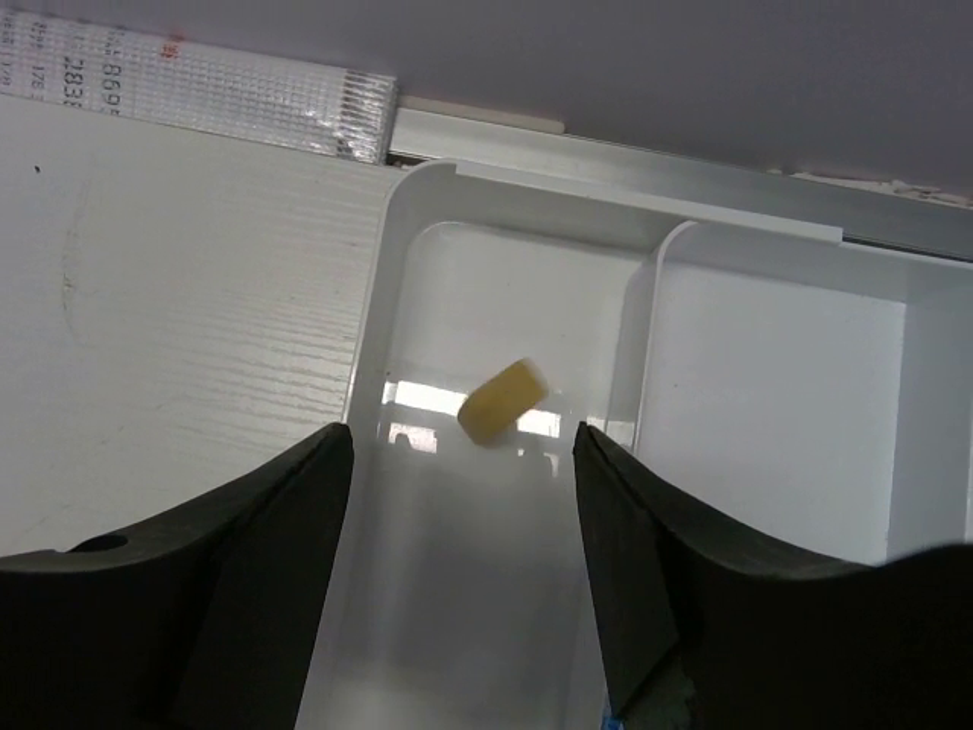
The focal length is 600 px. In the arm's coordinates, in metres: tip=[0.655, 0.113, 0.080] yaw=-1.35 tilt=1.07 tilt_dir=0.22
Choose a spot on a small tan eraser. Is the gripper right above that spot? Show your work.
Small tan eraser: pixel (491, 409)
Spot straight below the gripper: (467, 451)
Error right in the picture ≈ 0.008 m
Error up in the picture ≈ 0.014 m
Picture right, in the arm's axes = (cos(yaw), sin(yaw)) = (cos(-1.35), sin(-1.35)) = (0.219, -0.976)
Picture up, in the arm's axes = (-sin(yaw), cos(yaw)) = (0.976, 0.219)
Move = error right × picture right + error up × picture up = 0.008 × (0.219, -0.976) + 0.014 × (0.976, 0.219) = (0.015, -0.005) m
New position = tip + move = (0.655, 0.113) + (0.015, -0.005) = (0.670, 0.108) m
Length of the move = √(0.015² + (-0.005)²) = 0.016 m
Lined up (within 0.02 m)? 0.016 < 0.02, so yes
